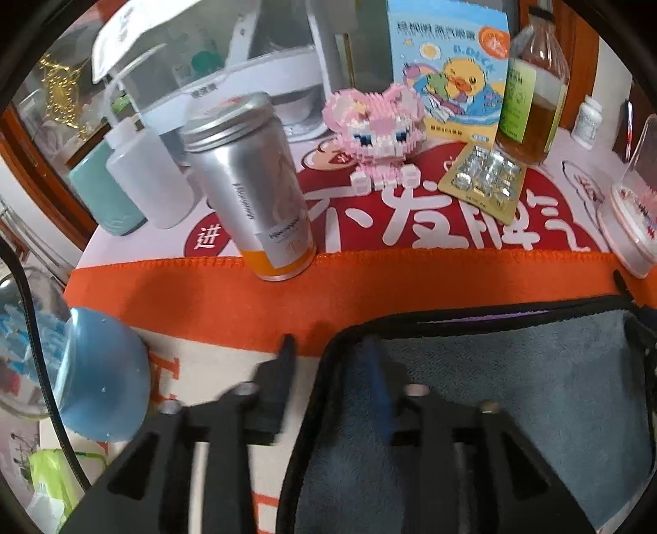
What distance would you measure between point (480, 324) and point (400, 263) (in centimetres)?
6.8

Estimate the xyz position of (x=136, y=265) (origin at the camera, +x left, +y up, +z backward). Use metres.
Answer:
(0.206, 0.014, -0.216)

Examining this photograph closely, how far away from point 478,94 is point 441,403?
0.282 m

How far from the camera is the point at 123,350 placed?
0.123 meters

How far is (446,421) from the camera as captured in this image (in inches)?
2.37

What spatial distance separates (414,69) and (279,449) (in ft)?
1.107

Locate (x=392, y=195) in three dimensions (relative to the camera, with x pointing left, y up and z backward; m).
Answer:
(-0.056, 0.070, -0.202)

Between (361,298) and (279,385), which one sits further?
(361,298)

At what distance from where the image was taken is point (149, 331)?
0.555 feet

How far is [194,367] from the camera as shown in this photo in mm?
151

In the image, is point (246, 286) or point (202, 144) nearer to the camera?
point (202, 144)

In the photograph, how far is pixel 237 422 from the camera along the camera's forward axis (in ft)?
0.195

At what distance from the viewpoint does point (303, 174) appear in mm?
237

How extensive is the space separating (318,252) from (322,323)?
0.182 feet

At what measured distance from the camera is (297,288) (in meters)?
0.170

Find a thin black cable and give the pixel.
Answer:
(36, 349)

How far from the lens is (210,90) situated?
0.188 meters

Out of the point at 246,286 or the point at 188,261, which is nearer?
the point at 246,286
